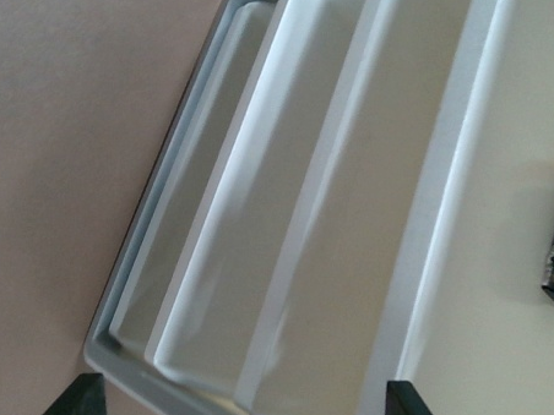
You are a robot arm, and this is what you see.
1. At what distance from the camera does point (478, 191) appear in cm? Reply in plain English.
Estimated at 18.3 cm.
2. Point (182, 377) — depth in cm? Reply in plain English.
Point (182, 377) sits about 22.7 cm away.
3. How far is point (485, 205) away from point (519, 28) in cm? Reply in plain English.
Estimated: 7.5 cm.
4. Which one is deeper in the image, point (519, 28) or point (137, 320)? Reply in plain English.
Point (137, 320).
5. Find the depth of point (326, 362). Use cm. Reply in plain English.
18.9 cm from the camera.
